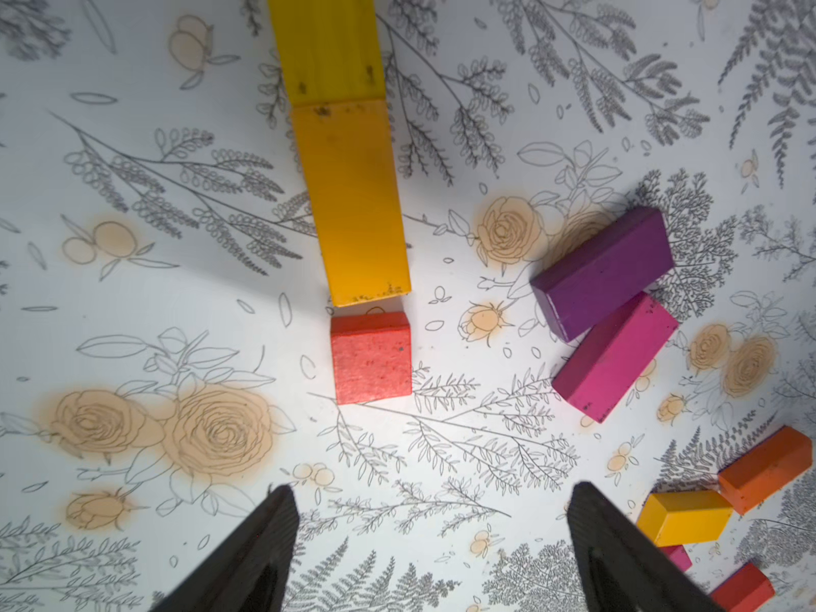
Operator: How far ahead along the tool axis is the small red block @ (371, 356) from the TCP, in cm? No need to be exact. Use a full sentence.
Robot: In the gripper's forward direction, the gap from the tips to the small red block @ (371, 356) measures 5 cm.
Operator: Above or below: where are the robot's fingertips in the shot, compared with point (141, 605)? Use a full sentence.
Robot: In the shot, the robot's fingertips are above point (141, 605).
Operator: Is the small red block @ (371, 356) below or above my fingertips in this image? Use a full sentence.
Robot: In the image, the small red block @ (371, 356) is above the fingertips.
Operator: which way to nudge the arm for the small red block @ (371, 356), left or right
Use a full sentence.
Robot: To grasp the small red block @ (371, 356), the jaws have to slide left.
